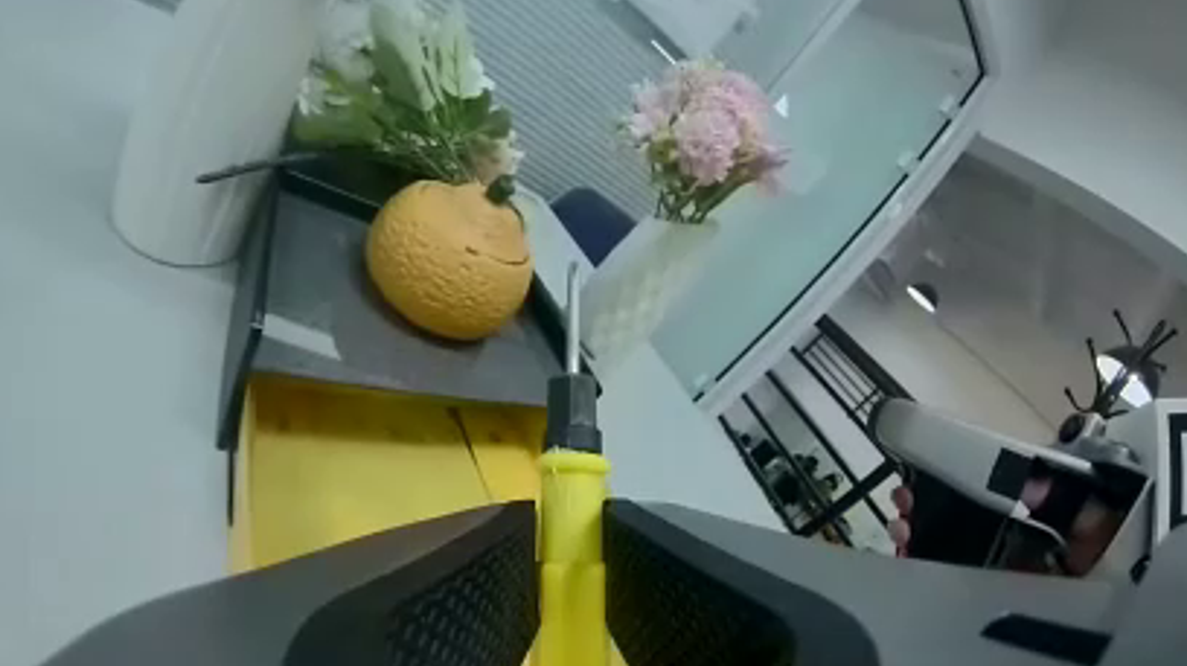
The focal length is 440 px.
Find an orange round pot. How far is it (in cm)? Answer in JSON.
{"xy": [446, 263], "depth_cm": 21.2}
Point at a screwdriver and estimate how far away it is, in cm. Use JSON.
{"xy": [562, 551], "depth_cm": 10.2}
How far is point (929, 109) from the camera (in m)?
1.63
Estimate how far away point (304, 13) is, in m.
0.19
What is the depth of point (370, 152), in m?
0.28
